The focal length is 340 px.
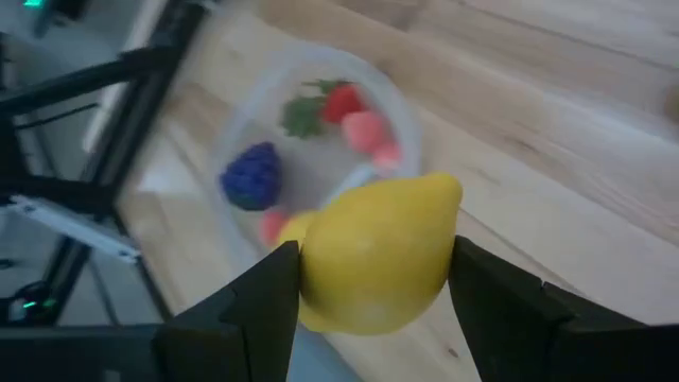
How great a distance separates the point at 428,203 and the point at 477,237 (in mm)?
138

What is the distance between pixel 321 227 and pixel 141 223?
0.430m

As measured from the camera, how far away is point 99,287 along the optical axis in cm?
47.4

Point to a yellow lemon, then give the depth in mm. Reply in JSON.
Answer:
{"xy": [378, 255], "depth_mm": 87}

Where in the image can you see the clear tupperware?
(246,108)

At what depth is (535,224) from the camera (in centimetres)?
20.0

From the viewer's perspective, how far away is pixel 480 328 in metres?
0.083

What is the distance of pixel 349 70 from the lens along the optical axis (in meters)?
0.293

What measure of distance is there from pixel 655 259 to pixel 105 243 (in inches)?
20.50

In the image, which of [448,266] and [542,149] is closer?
[448,266]

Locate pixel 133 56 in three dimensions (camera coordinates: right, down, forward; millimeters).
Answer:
(-248, -163, 408)

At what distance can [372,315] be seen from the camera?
93 millimetres

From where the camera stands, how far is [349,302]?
0.091 metres

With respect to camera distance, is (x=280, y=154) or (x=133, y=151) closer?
(x=280, y=154)

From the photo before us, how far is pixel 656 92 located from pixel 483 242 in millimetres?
118

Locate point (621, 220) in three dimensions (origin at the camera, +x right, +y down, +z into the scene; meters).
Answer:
(0.147, 0.014, 0.179)

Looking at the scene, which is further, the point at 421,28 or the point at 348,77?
the point at 348,77

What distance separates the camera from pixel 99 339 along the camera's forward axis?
0.035 metres

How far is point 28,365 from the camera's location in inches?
1.41
